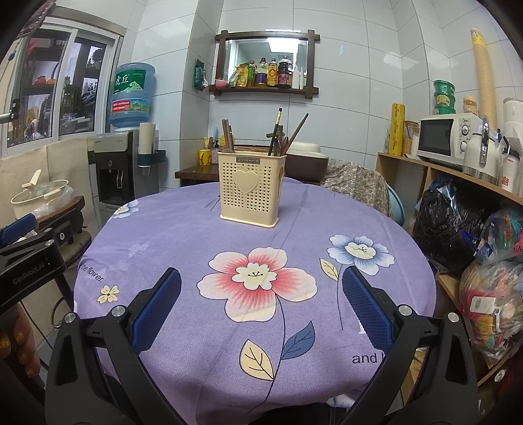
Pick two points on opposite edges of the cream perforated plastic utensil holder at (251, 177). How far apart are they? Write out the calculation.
Real size ≈ 13.6 cm
Opposite edges: (219, 185), (279, 192)
Apparent size = √((279 − 219)² + (192 − 185)²) = 60 px
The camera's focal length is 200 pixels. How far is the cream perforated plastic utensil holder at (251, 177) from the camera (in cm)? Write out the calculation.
Depth = focal length × real size / apparent size = 200 × 13.6 / 60 = 45.3 cm
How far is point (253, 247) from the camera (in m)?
0.36
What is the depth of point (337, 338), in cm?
17.9
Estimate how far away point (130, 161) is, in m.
0.86
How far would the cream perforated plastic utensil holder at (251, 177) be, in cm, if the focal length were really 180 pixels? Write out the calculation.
Depth = focal length × real size / apparent size = 180 × 13.6 / 60 = 40.8 cm
